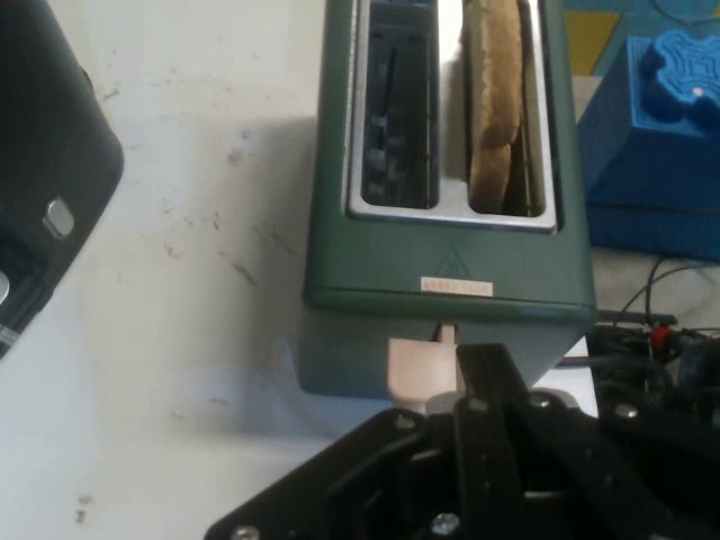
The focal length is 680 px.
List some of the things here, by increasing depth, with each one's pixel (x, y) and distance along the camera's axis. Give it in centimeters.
- bread slice: [493, 27], 27.5 cm
- green toaster: [397, 246], 28.6 cm
- blue plastic box: [649, 134], 85.4 cm

